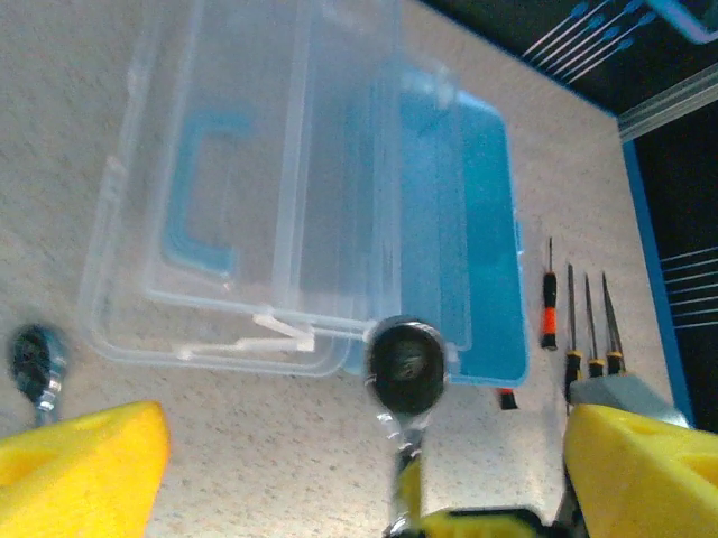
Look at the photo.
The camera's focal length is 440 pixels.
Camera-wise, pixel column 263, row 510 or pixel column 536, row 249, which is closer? pixel column 263, row 510
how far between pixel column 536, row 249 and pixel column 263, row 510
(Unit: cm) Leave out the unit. 40.9
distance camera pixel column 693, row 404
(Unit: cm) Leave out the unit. 64.0
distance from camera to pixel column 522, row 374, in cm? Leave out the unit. 35.3
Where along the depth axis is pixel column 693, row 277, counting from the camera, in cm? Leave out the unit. 66.7
